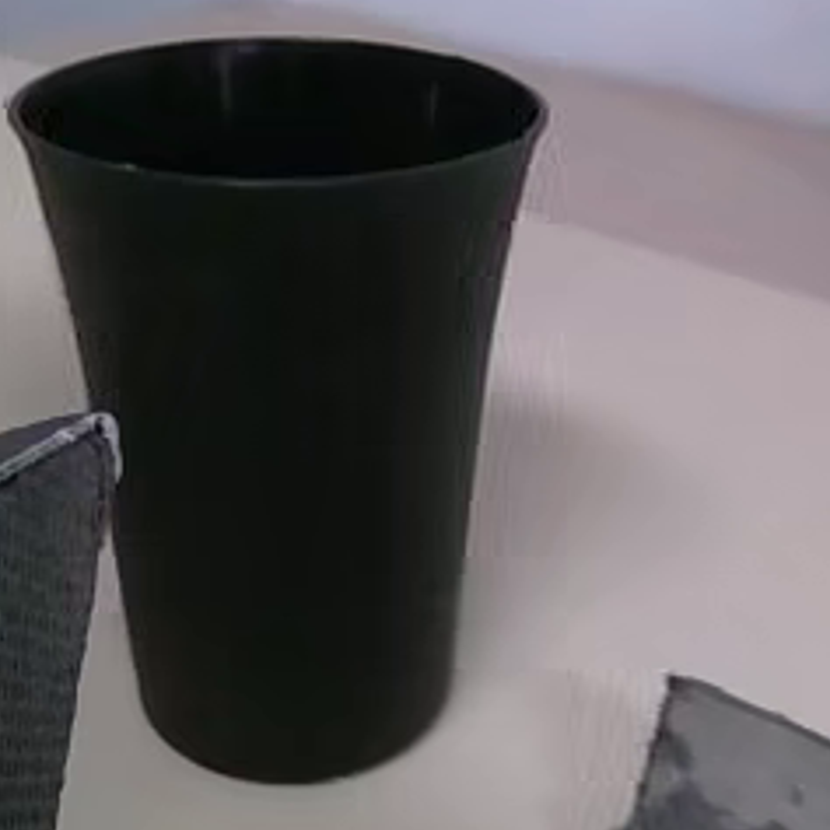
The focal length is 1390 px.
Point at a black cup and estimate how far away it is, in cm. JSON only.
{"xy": [288, 457], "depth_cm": 20.7}
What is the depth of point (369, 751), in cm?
24.3
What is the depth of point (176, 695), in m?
0.242
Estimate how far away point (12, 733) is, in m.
0.081
